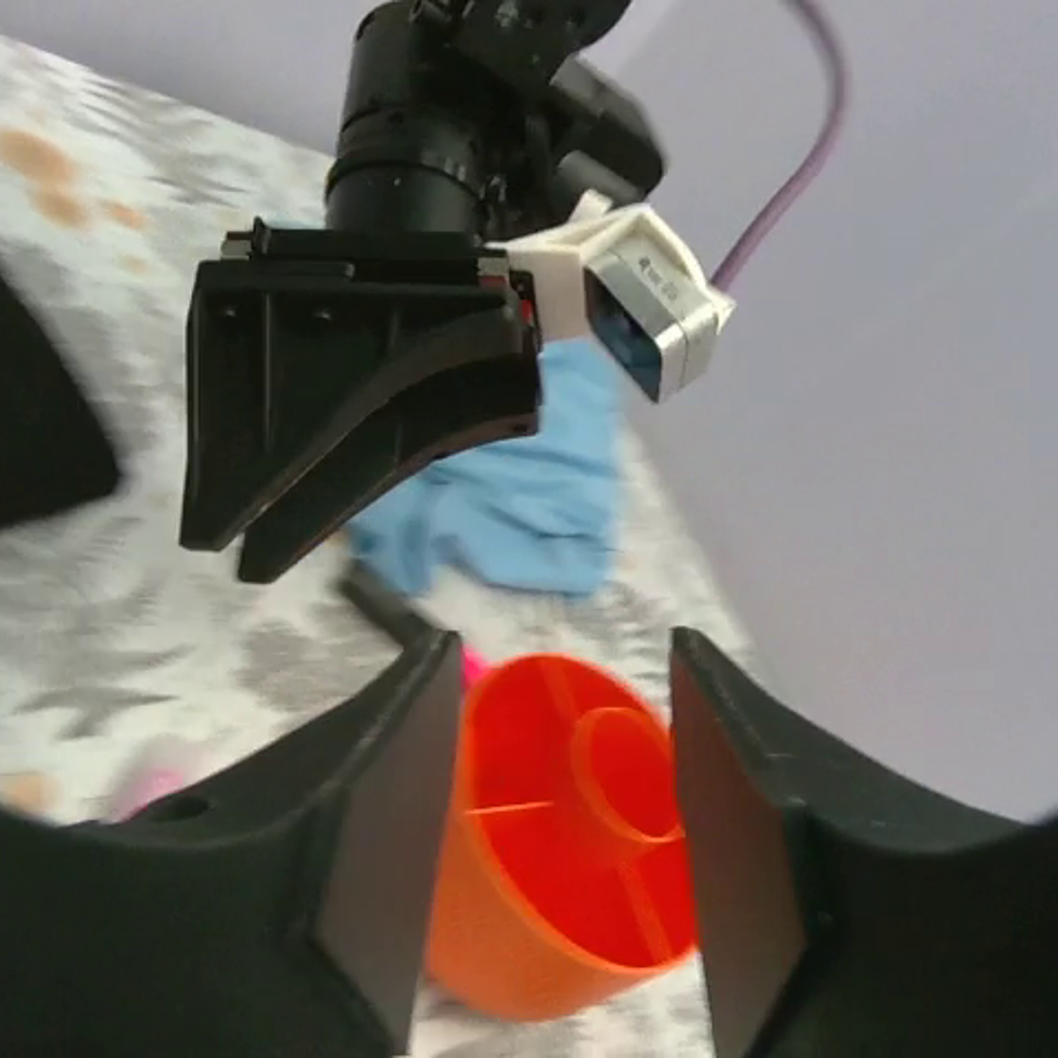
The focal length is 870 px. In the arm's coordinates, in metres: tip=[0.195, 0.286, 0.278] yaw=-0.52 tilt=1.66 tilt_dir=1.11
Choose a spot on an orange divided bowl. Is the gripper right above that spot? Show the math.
Orange divided bowl: at (563, 902)
Spot straight below the gripper: (100, 1029)
Gap right in the picture ≈ 0.159 m
Gap up in the picture ≈ 0.070 m
Picture right, in the arm's axes = (cos(yaw), sin(yaw)) = (cos(-0.52), sin(-0.52)) = (0.868, -0.497)
Picture up, in the arm's axes = (-sin(yaw), cos(yaw)) = (0.497, 0.868)
Move = gap right * picture right + gap up * picture up = 0.159 * (0.868, -0.497) + 0.070 * (0.497, 0.868) = (0.173, -0.018) m
New position = tip + move = (0.195, 0.286) + (0.173, -0.018) = (0.368, 0.268) m
Distance to move = sqrt(0.173^2 + (-0.018)^2) = 0.174 m
Lined up (within 0.02 m)? 0.174 >= 0.02, so no
